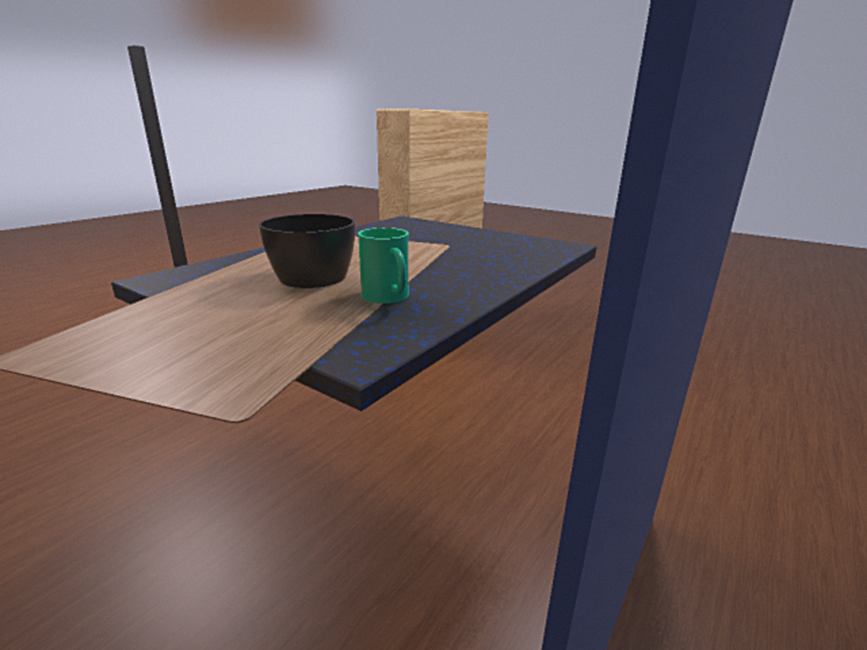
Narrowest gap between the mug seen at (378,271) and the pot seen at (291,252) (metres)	0.04
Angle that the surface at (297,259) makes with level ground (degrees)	79
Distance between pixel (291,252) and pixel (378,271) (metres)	0.14
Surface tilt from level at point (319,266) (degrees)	75
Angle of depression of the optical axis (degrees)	24
